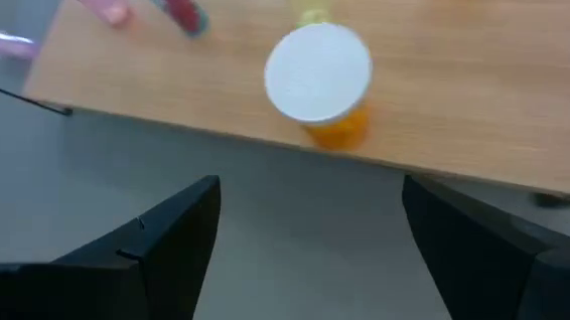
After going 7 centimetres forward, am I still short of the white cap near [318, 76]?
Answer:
No
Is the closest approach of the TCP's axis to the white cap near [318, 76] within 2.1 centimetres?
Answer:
No
